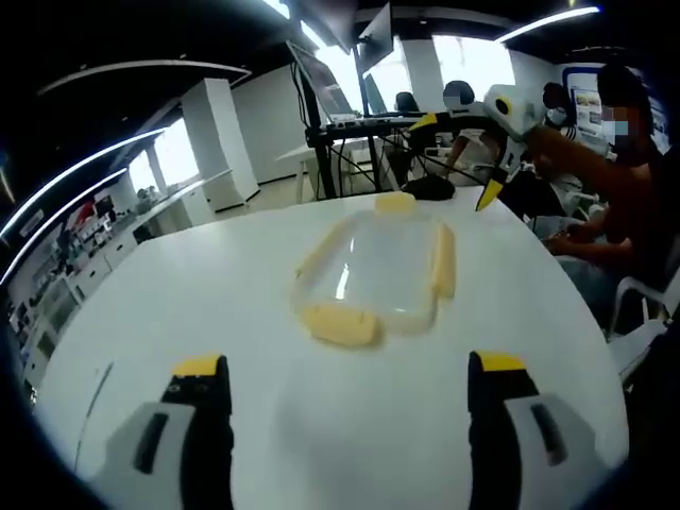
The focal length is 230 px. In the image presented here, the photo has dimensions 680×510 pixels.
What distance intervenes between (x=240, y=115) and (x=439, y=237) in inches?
204.54

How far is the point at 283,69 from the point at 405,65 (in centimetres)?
249.8

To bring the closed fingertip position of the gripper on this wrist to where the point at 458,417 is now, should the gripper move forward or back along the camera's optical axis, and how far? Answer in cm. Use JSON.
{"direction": "back", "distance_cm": 2.7}

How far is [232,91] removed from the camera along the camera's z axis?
351.7 centimetres

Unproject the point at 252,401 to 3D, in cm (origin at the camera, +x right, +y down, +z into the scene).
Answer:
(-7.0, 11.2, 13.3)

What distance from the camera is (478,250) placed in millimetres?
226

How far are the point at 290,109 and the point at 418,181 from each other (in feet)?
14.945

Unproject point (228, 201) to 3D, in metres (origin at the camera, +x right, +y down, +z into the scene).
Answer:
(-2.132, -0.969, 3.655)

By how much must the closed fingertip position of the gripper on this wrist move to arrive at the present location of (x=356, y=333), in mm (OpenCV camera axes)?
(12, 12, 45)

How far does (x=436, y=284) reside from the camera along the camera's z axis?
7.35 inches

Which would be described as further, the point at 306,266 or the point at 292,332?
the point at 306,266

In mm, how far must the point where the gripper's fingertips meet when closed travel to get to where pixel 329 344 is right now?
51

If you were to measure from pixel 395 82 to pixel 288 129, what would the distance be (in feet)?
7.895

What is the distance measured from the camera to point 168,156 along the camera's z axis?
148.08 inches

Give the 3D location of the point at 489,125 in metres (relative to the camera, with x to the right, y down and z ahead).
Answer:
(0.209, -0.185, 0.234)

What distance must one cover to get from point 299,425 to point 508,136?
1.269 feet

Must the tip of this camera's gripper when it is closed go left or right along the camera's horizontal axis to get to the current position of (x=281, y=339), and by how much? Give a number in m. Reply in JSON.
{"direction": "left", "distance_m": 0.054}

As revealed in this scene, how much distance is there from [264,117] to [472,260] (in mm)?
4967

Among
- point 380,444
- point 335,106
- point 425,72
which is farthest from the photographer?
point 425,72

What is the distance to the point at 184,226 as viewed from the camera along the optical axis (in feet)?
7.703

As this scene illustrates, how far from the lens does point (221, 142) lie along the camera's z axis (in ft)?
10.422

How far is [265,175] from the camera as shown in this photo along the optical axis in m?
4.476

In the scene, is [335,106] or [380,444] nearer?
[380,444]

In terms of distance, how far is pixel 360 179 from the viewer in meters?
3.084

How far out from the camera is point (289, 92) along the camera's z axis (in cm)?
359.8

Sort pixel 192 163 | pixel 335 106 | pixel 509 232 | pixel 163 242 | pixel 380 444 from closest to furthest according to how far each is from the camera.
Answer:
pixel 380 444 → pixel 509 232 → pixel 335 106 → pixel 163 242 → pixel 192 163

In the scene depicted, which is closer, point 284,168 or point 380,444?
point 380,444
